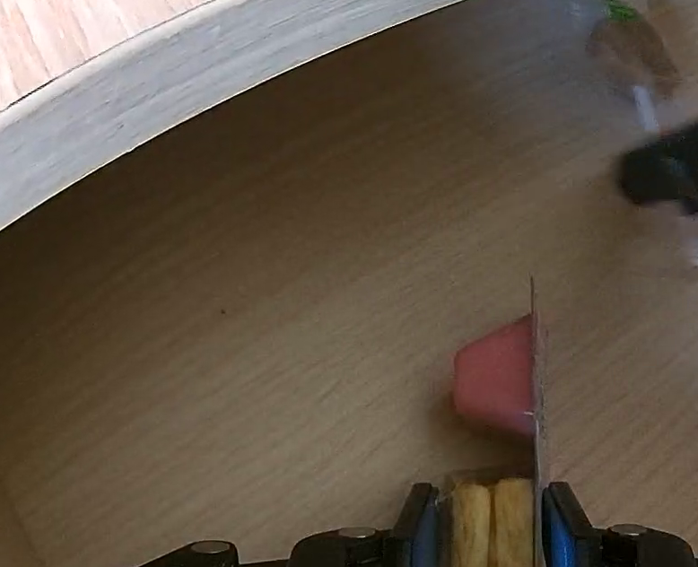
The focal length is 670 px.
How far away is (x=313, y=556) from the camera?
0.306 ft

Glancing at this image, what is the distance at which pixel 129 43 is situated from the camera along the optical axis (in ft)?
0.314

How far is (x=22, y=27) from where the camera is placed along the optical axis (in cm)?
9.8

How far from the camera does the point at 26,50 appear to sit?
9.5cm

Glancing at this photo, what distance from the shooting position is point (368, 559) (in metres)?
0.102

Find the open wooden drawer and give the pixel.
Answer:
(197, 306)

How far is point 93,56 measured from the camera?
95 mm
